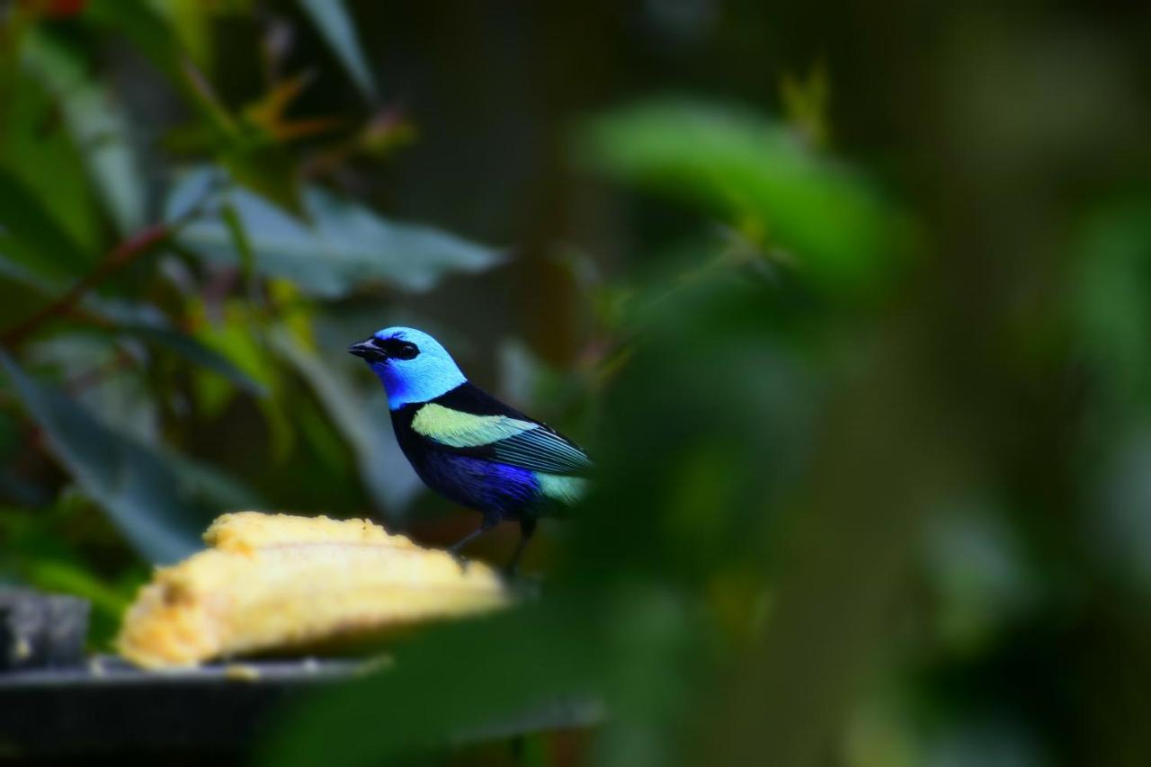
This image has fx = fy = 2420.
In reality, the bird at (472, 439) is 4.2 centimeters wide.
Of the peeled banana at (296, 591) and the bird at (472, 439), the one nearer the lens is the peeled banana.
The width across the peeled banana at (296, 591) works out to 4.3 centimeters.
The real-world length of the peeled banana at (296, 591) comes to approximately 12.1 centimeters.
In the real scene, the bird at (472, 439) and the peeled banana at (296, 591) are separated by 16.6 centimeters, point to point.
